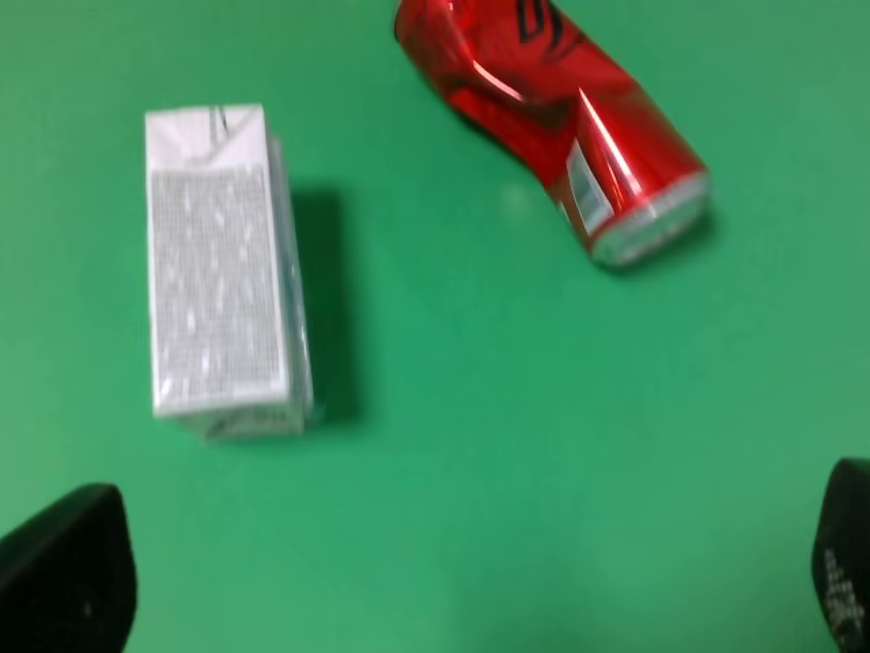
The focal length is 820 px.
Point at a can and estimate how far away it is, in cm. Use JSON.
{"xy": [511, 64], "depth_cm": 30.8}
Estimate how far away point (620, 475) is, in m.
0.327
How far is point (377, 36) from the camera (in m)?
0.369
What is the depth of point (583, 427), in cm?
33.1
